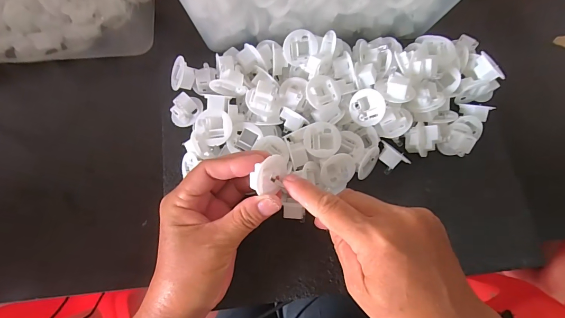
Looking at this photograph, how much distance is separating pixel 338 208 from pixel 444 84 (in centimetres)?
19.4

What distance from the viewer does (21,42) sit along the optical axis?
1.079ft

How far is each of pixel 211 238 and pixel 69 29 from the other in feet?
0.93

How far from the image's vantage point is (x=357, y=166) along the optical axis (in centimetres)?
28.0

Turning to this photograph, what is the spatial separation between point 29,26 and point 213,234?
0.31 metres

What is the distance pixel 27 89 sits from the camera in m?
0.33

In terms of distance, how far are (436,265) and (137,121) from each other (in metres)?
0.32

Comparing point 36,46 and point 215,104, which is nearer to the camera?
point 215,104

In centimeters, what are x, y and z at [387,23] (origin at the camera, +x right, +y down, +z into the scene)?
(10.8, -14.0, 32.5)

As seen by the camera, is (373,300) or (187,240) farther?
(187,240)

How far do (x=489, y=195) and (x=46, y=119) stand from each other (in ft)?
1.42

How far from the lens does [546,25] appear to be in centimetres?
38.3

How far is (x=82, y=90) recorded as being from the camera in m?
0.32

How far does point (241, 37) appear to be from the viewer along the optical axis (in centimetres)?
33.2

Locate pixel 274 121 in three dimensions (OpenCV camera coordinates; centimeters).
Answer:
(-0.7, -3.5, 29.3)

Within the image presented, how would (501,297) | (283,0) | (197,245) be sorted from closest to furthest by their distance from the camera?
(197,245)
(283,0)
(501,297)

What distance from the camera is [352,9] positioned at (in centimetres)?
29.2

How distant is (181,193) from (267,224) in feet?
0.28

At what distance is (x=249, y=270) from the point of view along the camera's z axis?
0.27m

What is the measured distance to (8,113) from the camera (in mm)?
311

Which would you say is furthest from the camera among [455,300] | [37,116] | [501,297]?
[501,297]

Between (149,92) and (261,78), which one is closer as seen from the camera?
(261,78)

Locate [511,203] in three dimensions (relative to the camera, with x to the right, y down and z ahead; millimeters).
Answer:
(214, 41, 295)
